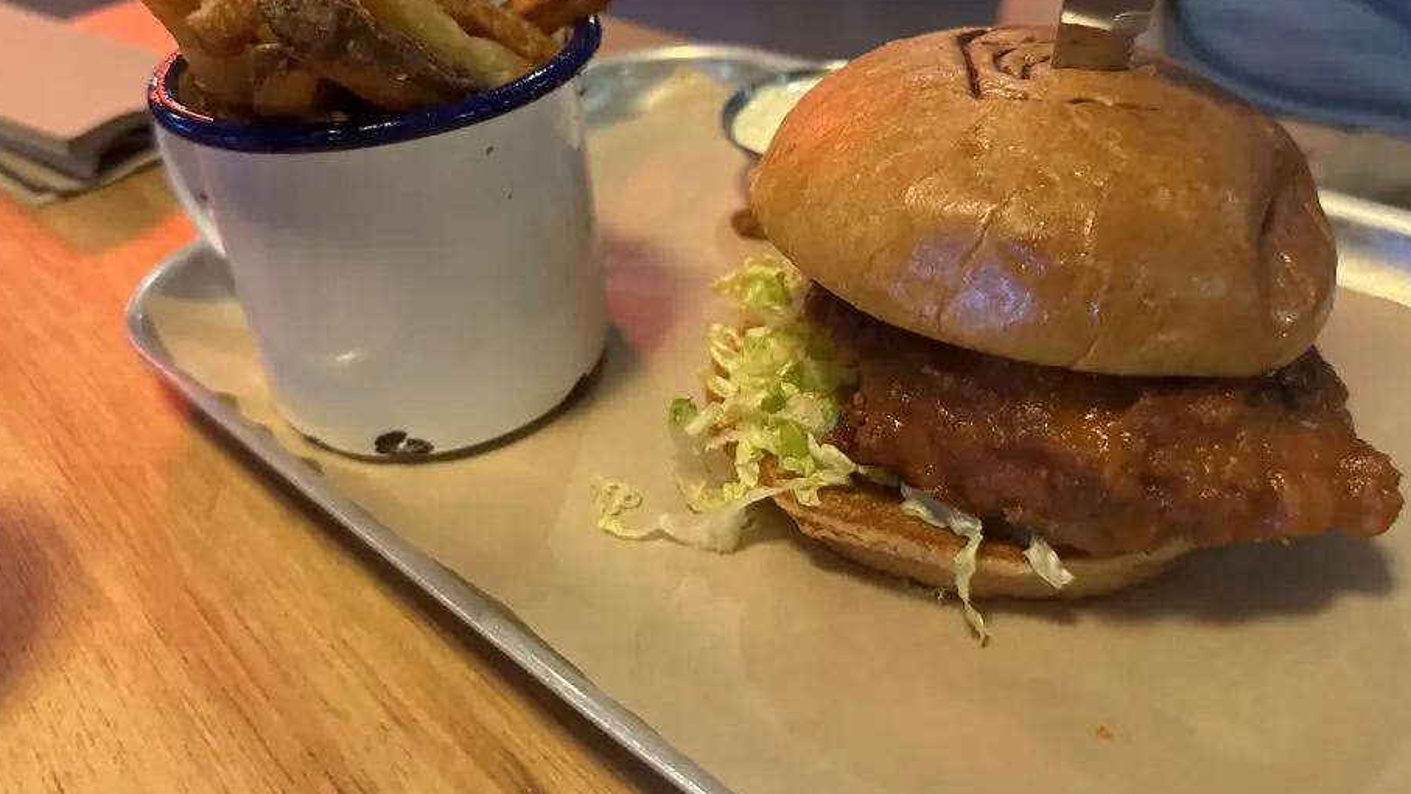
### Next: overall length of the top bun located at (x=1052, y=210).
(A) 18.4 cm
(B) 11.2 cm
B

### In three-dimensional space, how far apart are the fried chicken sandwich located at (x=1032, y=329) and the white enamel mug located at (x=409, y=257)?
(A) 24.8 cm
(B) 12.6 cm
(C) 48.8 cm
(D) 6.4 cm
B

### I'd like to know the width of the white enamel mug.
(A) 4.3 cm
(B) 9.3 cm
(C) 20.0 cm
B

